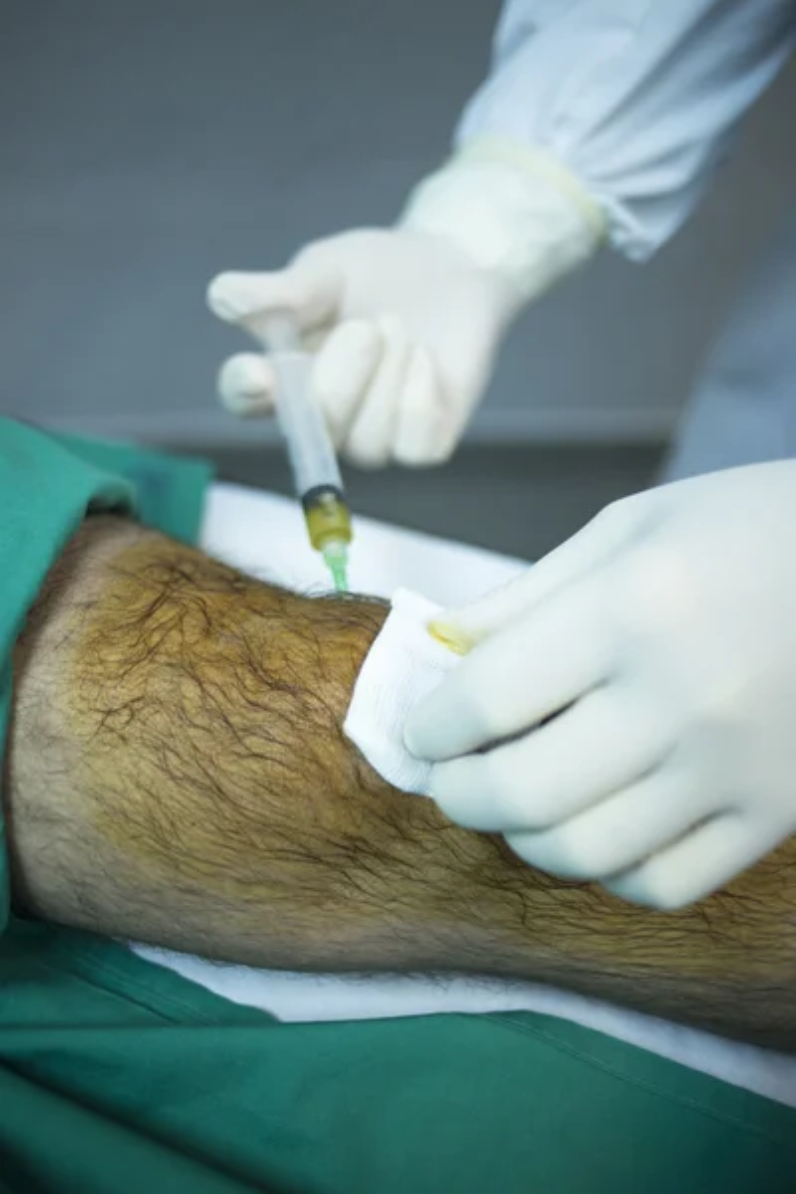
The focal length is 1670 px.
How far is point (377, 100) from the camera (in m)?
0.911
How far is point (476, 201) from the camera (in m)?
0.704
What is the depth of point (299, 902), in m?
0.527
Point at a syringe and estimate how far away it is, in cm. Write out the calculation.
Pixel: (309, 450)
Edges: (277, 317), (345, 590)
Apparent size = sqrt((345 - 277)^2 + (590 - 317)^2) = 281 px
Physical size: about 10.2 cm
Depth = focal length * physical size / apparent size = 1670 * 10.2 / 281 = 60.6 cm
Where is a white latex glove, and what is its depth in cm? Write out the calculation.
Pixel: (416, 301)
Edges: (237, 412), (580, 186)
Apparent size = sqrt((580 - 237)^2 + (412 - 186)^2) = 411 px
Physical size: about 17.2 cm
Depth = focal length * physical size / apparent size = 1670 * 17.2 / 411 = 69.9 cm
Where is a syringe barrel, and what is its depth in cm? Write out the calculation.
Pixel: (303, 424)
Edges: (285, 351), (317, 486)
Apparent size = sqrt((317 - 285)^2 + (486 - 351)^2) = 139 px
Physical size: about 5.1 cm
Depth = focal length * physical size / apparent size = 1670 * 5.1 / 139 = 61.3 cm
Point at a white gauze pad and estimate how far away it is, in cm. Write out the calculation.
Pixel: (398, 691)
Edges: (385, 779), (412, 594)
Apparent size = sqrt((412 - 385)^2 + (779 - 594)^2) = 187 px
Physical size: about 5.3 cm
Depth = focal length * physical size / apparent size = 1670 * 5.3 / 187 = 47.3 cm
